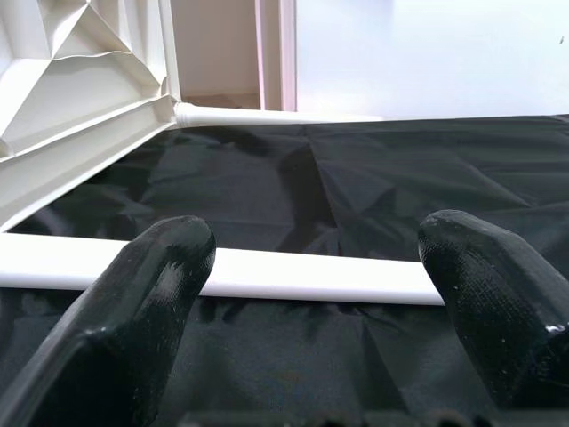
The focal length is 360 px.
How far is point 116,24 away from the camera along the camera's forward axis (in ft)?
1.450

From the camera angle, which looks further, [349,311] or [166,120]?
[166,120]

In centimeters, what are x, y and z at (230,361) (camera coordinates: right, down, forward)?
(-3.2, 8.4, 20.6)

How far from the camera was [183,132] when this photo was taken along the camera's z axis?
0.566 meters

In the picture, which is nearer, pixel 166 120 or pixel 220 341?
pixel 220 341

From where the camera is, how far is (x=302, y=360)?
206mm

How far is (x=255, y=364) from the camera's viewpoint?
20.4cm

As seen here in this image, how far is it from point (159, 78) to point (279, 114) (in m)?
0.215

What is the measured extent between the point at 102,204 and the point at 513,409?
0.379 metres

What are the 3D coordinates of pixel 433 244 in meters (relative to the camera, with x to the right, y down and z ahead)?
(0.038, 0.008, 0.094)

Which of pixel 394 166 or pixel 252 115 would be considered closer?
pixel 394 166

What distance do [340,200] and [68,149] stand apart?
0.309 metres

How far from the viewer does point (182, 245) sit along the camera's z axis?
80 mm

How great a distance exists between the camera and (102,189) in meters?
0.397

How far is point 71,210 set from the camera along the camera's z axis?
0.352m

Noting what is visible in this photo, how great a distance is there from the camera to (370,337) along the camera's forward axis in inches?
8.72

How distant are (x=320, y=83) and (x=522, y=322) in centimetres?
69.5
